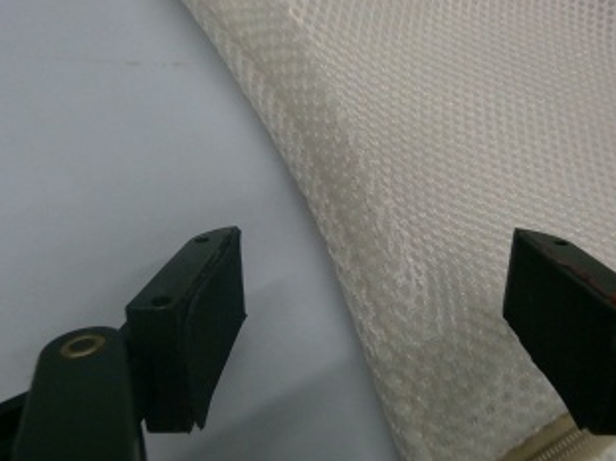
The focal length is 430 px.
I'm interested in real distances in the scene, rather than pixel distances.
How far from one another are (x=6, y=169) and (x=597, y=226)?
18.0 centimetres

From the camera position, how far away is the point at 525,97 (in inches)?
6.31

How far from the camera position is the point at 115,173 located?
128 millimetres

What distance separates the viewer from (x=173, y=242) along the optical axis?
12.3 cm

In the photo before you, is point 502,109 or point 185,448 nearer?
point 185,448

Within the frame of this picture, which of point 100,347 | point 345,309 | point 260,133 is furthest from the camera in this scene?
point 260,133

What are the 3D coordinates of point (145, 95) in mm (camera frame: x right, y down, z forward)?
(-51, -43, 140)

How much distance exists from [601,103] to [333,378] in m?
0.15

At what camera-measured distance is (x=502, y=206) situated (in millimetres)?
130

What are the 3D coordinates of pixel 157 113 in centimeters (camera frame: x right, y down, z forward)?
(-4.7, -3.7, 13.8)

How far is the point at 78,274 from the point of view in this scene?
116 mm

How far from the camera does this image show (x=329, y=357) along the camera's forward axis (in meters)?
0.12

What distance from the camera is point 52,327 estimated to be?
0.361 ft

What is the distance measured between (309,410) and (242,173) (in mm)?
72

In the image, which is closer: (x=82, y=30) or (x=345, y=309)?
(x=345, y=309)

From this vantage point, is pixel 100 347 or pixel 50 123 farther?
pixel 50 123

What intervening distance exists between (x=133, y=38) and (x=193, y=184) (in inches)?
2.34

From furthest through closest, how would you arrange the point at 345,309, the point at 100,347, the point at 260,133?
the point at 260,133 → the point at 345,309 → the point at 100,347

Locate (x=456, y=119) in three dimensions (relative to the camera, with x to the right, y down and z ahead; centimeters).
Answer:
(5.2, -3.9, 14.8)

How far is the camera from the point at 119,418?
5.5 cm

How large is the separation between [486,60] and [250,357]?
140 mm

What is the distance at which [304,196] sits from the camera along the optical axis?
0.13m

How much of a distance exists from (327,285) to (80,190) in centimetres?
7.4
